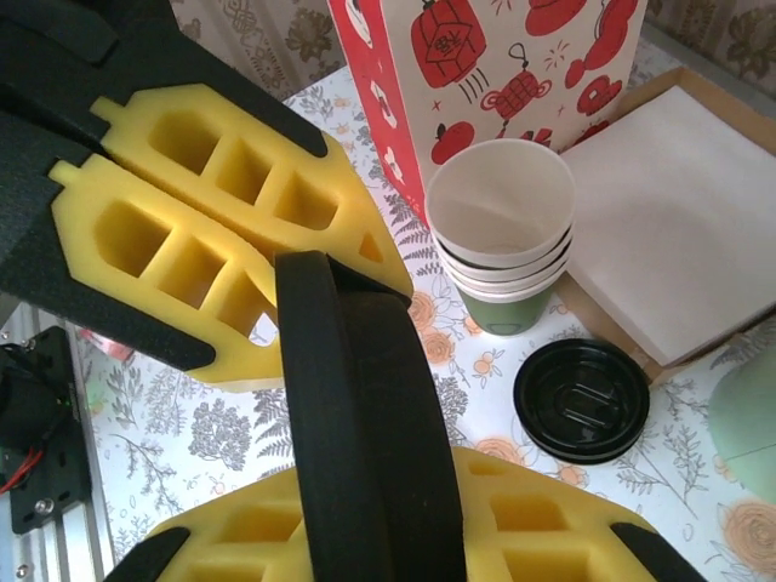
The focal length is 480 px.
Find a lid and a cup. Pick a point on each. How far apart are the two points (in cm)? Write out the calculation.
Lid: at (580, 391), depth: about 34.7 cm
Cup: at (500, 199), depth: about 33.5 cm
Gap across the image: about 15.2 cm
Depth gap = 34.7 - 33.5 = 1.2 cm
Total distance = sqrt(gap across the image^2 + depth gap^2) = sqrt(15.2^2 + 1.2^2) = 15.2 cm
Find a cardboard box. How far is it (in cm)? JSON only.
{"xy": [745, 120], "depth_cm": 39.1}
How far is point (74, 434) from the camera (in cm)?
44.3
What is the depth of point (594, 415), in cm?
33.4
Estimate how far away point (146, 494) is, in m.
0.410
